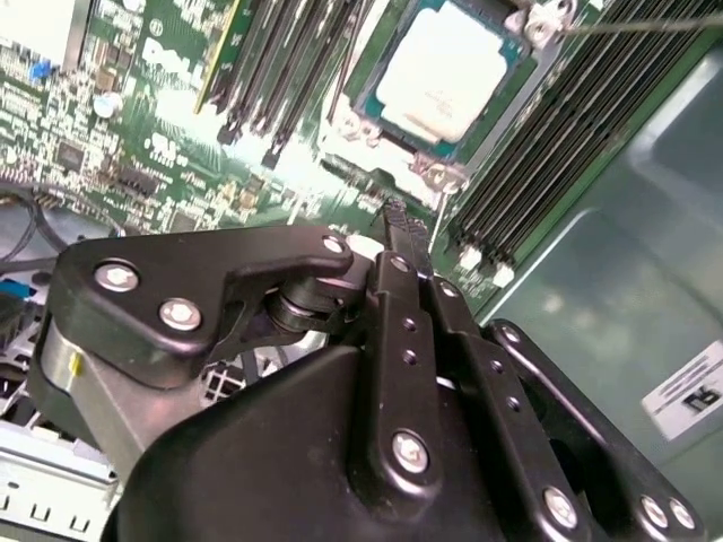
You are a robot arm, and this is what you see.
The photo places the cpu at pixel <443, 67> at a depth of 7.1 inches.
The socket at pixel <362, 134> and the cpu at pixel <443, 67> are 1.7 inches apart.
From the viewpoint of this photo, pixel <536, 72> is 7.4 inches away.
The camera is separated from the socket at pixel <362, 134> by 7.8 inches.
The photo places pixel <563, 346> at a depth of 7.4 inches.
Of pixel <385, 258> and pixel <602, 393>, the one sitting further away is pixel <602, 393>.
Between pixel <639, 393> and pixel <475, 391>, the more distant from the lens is pixel <639, 393>.
